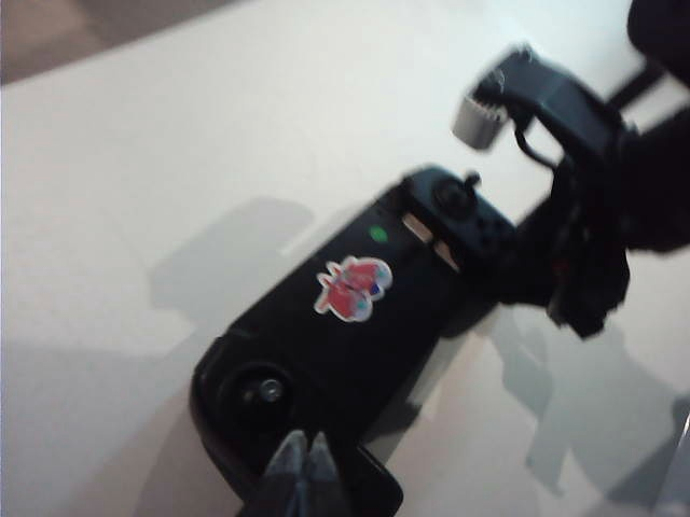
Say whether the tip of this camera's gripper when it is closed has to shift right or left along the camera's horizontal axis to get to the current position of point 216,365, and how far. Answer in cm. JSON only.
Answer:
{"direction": "left", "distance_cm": 5.0}

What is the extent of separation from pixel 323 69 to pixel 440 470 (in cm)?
28.1

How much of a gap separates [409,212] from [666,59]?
5.75 inches

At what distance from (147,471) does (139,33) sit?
258 mm

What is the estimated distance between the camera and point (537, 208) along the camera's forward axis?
29.6 cm

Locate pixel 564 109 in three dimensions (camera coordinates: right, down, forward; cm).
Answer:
(10.2, -7.3, 23.8)

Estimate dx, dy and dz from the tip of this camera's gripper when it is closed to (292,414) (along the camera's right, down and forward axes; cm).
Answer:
(-1.7, 2.8, 11.6)

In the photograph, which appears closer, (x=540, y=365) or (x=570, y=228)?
(x=570, y=228)

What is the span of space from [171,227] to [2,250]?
0.248 feet

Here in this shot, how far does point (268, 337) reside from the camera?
0.230m

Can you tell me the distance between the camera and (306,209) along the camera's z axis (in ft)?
1.003

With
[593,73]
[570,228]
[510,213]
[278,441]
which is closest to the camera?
[278,441]

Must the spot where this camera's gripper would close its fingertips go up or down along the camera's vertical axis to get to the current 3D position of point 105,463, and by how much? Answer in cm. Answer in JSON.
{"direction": "down", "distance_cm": 4.9}

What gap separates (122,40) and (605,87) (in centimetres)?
45.5

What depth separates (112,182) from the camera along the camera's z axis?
26.3 cm

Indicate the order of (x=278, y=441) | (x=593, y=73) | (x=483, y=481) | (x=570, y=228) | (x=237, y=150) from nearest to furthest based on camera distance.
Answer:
1. (x=278, y=441)
2. (x=570, y=228)
3. (x=483, y=481)
4. (x=237, y=150)
5. (x=593, y=73)

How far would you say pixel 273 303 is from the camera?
243mm

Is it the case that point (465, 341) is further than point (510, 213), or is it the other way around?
point (510, 213)

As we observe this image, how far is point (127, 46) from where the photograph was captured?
11.91 inches

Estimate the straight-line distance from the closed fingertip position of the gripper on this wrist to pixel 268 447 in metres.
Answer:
0.116

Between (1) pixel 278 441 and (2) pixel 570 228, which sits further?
(2) pixel 570 228

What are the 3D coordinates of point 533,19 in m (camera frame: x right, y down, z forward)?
(0.185, -0.248, 0.508)

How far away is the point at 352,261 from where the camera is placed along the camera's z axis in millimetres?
270

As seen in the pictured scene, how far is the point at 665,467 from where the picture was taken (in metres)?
0.327

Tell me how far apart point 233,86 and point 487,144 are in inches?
6.86

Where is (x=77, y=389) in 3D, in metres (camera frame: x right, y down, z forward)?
(-0.122, 0.057, 0.216)

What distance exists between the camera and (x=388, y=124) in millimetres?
365
